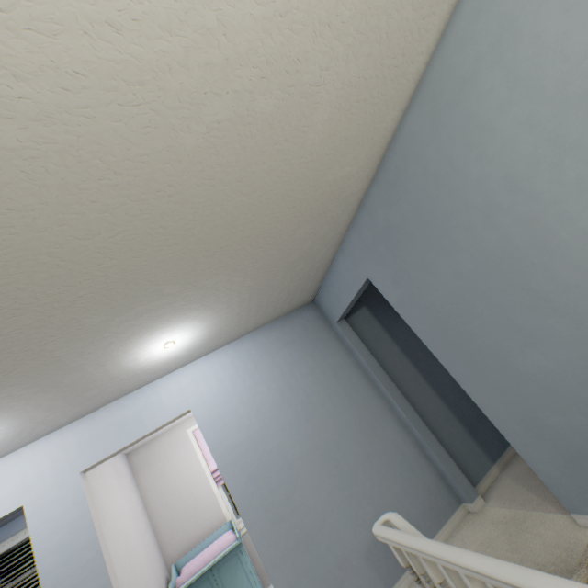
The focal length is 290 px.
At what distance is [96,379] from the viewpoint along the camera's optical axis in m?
2.15

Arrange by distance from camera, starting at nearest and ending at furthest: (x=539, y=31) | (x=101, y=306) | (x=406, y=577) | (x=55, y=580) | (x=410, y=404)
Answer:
(x=539, y=31) < (x=101, y=306) < (x=55, y=580) < (x=406, y=577) < (x=410, y=404)

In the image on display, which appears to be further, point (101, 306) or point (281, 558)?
point (281, 558)

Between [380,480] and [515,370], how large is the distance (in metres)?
1.63

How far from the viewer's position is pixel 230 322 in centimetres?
268

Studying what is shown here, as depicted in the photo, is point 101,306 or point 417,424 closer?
point 101,306

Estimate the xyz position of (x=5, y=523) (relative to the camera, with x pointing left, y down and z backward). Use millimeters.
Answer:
(3534, 2804, -3596)

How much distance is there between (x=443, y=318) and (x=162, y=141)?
1.99 m

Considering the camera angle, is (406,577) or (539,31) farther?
(406,577)

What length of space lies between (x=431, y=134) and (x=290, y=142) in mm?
842

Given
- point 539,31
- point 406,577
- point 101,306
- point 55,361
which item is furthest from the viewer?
point 406,577

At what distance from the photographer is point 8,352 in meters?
1.47

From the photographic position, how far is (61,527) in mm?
2133

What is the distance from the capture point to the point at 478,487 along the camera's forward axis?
111 inches

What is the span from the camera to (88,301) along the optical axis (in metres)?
1.50

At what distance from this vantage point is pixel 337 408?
9.71 feet

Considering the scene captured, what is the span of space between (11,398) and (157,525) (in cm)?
327

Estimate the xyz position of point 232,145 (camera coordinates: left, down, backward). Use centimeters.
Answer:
(26, -64, -126)

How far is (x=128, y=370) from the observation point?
2.31 metres

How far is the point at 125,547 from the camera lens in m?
2.84

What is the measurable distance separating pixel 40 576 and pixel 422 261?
3374mm

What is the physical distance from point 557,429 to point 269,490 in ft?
6.88

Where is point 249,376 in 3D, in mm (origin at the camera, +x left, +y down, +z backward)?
(449, 828, -2961)
